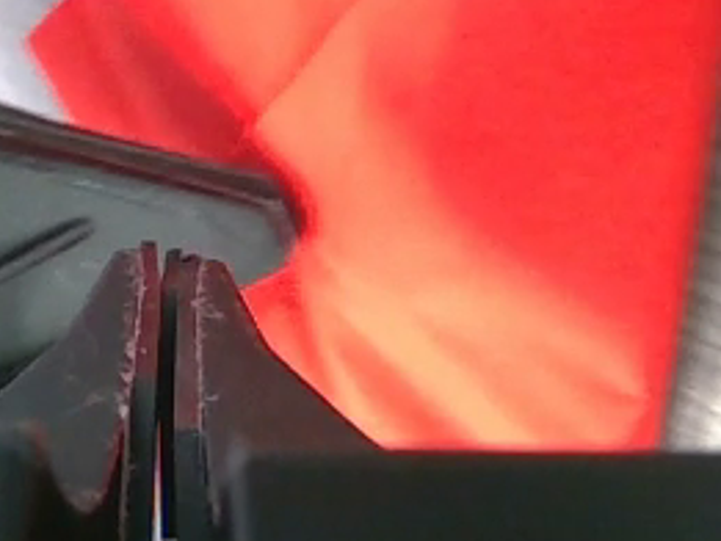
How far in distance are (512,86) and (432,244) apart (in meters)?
0.033

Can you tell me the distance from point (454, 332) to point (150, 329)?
72mm

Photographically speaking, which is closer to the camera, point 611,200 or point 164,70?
point 611,200

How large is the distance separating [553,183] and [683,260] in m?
0.018

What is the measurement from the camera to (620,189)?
0.463 feet

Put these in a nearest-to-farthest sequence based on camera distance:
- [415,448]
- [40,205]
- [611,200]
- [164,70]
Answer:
1. [415,448]
2. [611,200]
3. [40,205]
4. [164,70]

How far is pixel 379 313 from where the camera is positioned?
0.187 metres

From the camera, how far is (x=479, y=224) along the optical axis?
0.160 meters

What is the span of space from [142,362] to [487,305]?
76mm

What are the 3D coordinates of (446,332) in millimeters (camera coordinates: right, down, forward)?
(13, 9, 174)

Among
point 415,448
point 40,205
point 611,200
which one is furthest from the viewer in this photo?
point 40,205

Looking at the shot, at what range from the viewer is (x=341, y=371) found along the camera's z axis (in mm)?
206

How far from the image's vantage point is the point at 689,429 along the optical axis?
16.3 centimetres

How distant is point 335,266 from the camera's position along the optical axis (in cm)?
19.5

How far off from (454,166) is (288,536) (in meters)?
0.128

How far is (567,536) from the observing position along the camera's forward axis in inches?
1.37

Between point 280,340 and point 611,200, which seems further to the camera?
point 280,340

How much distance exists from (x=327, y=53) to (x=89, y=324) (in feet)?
0.258

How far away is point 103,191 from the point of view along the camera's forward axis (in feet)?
0.620

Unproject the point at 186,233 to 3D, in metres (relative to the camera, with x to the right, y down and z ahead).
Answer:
(-0.032, -0.007, 0.194)

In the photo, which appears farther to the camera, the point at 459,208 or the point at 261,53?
the point at 261,53

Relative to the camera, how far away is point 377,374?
0.195 m

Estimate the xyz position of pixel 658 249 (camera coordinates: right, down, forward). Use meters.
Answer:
(0.036, -0.003, 0.142)
